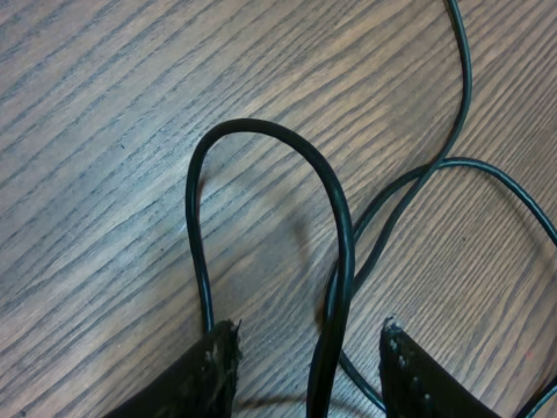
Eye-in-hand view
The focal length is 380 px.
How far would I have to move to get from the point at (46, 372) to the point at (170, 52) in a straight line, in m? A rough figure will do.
about 0.14 meters
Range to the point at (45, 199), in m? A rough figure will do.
about 0.16 meters
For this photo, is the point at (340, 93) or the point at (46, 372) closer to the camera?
the point at (46, 372)
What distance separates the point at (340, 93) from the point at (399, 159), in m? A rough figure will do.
about 0.05 meters
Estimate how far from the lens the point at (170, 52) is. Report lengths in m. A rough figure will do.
about 0.18 meters
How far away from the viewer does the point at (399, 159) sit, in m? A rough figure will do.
about 0.19 meters
